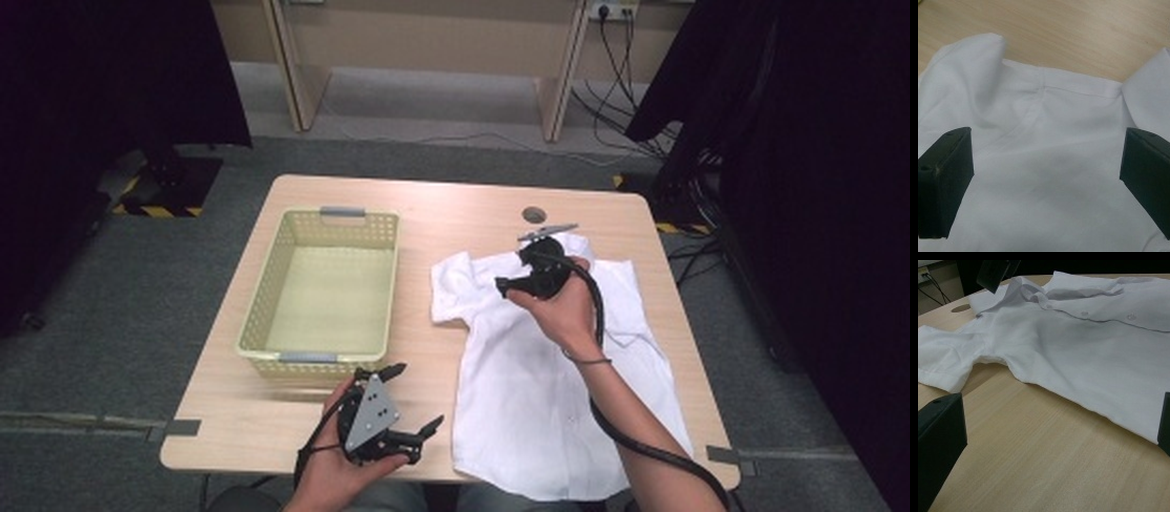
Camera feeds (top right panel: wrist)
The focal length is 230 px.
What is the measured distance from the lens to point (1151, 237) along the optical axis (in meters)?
0.16

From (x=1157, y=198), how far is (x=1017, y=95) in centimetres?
13.9

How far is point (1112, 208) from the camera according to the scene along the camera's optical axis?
0.17 metres

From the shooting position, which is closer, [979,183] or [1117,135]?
[979,183]

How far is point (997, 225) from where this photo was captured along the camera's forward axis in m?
0.15

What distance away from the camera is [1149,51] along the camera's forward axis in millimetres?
231

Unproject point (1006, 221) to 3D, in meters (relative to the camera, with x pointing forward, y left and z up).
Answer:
(0.155, 0.026, -0.066)

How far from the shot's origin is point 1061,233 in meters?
0.16

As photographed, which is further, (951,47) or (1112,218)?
(951,47)

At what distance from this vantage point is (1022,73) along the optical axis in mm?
203

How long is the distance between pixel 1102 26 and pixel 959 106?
0.556ft

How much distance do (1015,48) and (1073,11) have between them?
8.1 centimetres

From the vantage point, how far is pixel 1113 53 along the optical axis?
0.23 m

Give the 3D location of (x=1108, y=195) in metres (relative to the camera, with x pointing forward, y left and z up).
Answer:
(0.169, -0.046, -0.051)

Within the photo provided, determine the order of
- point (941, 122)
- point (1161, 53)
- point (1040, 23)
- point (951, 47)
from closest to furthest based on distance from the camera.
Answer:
1. point (941, 122)
2. point (1161, 53)
3. point (951, 47)
4. point (1040, 23)

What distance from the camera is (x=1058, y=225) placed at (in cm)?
15.8

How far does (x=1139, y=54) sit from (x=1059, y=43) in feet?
0.26

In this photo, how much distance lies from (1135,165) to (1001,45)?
0.432 feet

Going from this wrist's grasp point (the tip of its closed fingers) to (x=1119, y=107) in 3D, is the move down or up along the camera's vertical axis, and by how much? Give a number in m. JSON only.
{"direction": "up", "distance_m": 0.022}

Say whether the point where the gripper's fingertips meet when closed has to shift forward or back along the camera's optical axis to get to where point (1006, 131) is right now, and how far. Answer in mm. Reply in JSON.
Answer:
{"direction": "forward", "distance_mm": 60}

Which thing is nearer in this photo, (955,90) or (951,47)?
(955,90)

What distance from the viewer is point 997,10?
0.24m

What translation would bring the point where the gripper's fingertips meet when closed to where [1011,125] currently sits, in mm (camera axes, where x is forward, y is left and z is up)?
(65, 25, 7)

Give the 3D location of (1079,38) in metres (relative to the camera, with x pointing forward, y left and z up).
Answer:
(0.232, -0.035, 0.088)

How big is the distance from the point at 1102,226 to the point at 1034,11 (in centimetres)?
21.4

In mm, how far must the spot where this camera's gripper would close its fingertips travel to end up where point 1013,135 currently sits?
66

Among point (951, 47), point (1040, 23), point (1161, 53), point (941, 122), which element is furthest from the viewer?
point (1040, 23)
